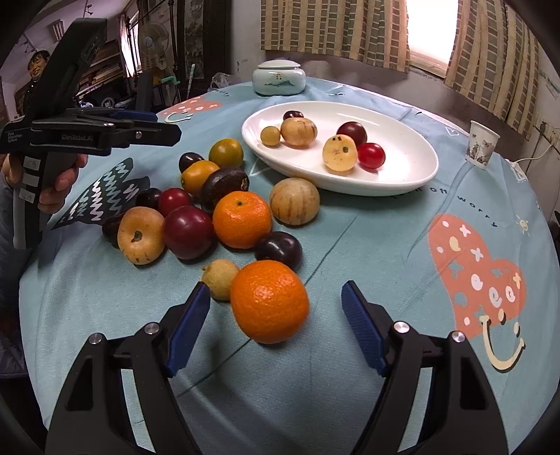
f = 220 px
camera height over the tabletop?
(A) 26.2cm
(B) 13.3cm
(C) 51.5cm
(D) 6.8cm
B
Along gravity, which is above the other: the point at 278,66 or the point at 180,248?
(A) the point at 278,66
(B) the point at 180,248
A
